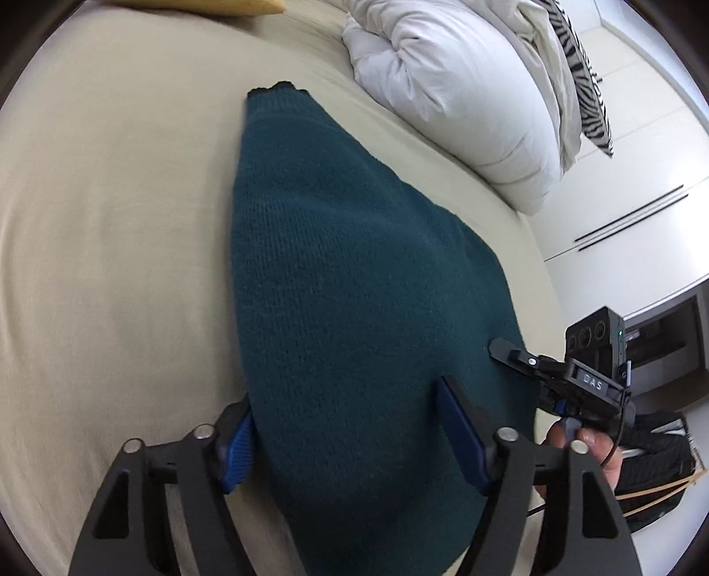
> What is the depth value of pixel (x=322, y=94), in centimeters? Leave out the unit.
22.2
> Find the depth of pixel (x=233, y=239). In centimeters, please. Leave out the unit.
10.3
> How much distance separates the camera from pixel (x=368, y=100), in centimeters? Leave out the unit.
29.2
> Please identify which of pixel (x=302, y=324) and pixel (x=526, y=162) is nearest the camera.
pixel (x=302, y=324)
